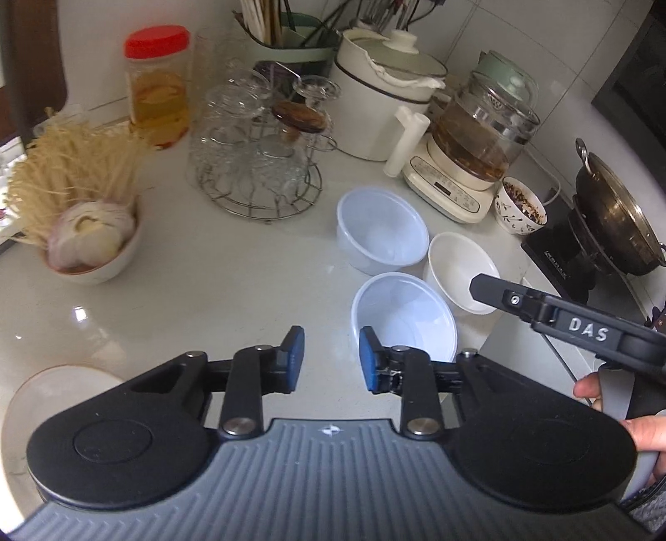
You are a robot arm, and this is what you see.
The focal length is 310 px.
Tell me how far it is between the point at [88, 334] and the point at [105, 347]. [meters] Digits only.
0.024
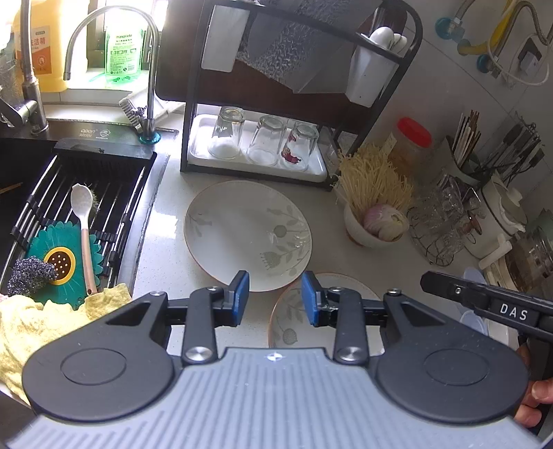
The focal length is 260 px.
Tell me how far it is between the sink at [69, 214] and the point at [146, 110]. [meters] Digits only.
0.250
